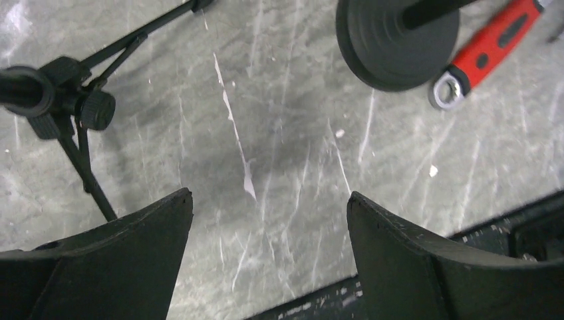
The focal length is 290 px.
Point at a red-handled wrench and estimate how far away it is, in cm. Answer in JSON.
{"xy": [489, 47], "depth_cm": 25.2}
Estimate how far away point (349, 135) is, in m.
0.248
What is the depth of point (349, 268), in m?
0.269
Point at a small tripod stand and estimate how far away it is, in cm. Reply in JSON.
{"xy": [73, 113], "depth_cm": 14.3}
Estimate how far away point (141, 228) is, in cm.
9.5
